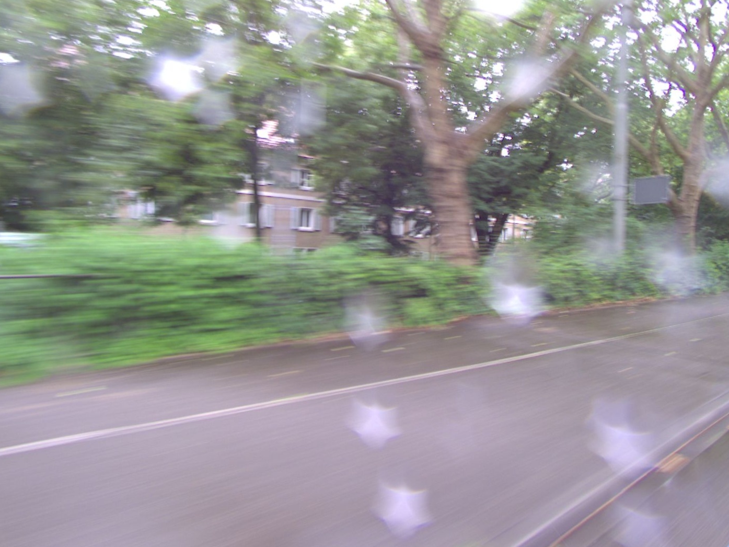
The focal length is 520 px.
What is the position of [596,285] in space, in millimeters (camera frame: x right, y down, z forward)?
(5671, 284, 12780)

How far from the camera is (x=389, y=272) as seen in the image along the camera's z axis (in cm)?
864

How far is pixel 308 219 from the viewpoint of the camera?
131 feet

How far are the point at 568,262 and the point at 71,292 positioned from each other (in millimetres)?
10713

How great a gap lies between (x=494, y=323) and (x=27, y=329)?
277 inches

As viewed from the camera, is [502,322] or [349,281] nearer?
[349,281]

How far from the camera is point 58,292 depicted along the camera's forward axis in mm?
5867

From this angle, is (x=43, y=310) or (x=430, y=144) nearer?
(x=43, y=310)

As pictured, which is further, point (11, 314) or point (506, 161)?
point (506, 161)

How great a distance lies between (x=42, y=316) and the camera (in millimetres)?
5747

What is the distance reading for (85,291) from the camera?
5906 mm

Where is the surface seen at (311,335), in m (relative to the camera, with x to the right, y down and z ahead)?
(-0.78, 0.89, 7.74)

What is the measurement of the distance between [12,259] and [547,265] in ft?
31.8

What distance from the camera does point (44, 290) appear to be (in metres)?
5.63

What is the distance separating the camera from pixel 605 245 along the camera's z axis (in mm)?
15881

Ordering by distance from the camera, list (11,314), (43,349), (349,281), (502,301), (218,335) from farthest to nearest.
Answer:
1. (502,301)
2. (349,281)
3. (218,335)
4. (43,349)
5. (11,314)

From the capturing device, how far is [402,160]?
26298 millimetres

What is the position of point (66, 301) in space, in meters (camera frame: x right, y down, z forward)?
(-3.30, 0.29, 5.73)

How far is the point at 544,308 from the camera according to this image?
11302 millimetres

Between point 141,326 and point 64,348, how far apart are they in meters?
0.83

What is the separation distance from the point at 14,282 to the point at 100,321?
1017 mm

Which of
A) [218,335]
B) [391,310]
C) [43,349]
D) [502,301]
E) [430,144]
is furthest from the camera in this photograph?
[430,144]

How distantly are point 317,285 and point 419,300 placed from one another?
6.50 ft
